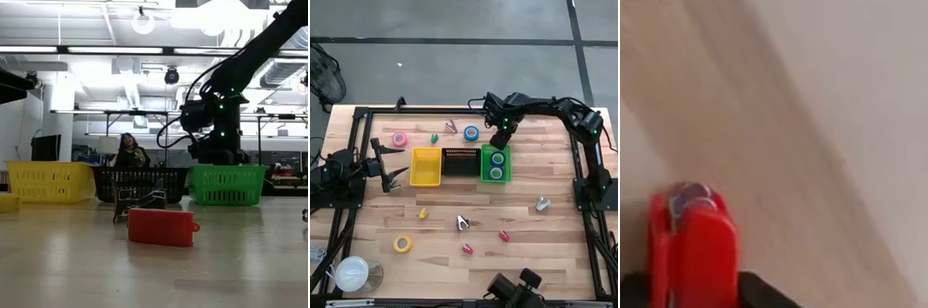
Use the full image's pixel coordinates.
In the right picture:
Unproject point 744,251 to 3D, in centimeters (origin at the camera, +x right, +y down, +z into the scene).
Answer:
(-0.6, 1.9, 10.5)

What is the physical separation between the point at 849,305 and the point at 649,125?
0.056 meters

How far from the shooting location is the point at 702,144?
9.7 centimetres

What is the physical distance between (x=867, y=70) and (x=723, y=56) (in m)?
0.026

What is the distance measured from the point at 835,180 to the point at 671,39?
40 mm

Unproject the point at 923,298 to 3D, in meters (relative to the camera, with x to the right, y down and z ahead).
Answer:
(0.030, 0.030, 0.122)

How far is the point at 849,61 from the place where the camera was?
10.3 centimetres

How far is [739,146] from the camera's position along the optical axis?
0.327ft

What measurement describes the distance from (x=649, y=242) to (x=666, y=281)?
1.2 centimetres

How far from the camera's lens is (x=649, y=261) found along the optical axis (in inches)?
3.72

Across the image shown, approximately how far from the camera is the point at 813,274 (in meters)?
0.112

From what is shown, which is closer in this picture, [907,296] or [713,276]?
[713,276]

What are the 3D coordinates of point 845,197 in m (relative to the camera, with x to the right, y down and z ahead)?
(0.013, 0.008, 0.109)

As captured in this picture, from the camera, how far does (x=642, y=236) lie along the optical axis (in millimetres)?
98

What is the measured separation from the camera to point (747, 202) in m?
0.103

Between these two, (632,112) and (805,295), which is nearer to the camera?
(632,112)

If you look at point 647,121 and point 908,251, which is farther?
point 908,251

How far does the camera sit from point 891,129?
109 mm

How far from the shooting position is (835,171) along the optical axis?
4.22 inches

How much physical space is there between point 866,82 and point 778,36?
0.061 feet
